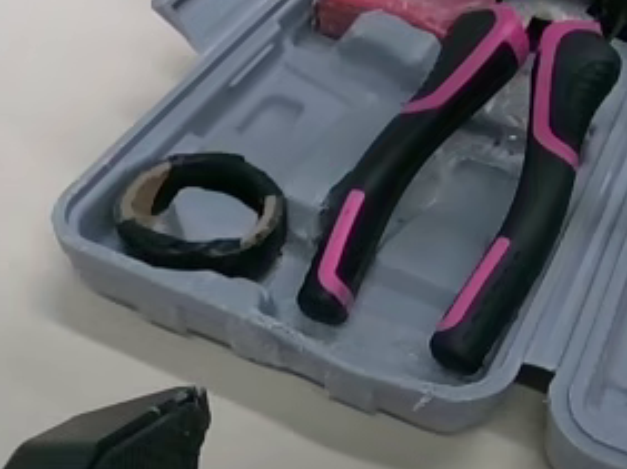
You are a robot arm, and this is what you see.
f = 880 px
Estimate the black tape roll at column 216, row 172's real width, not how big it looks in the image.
It's about 4.3 cm across.
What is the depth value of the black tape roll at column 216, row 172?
It's about 23.3 cm away.
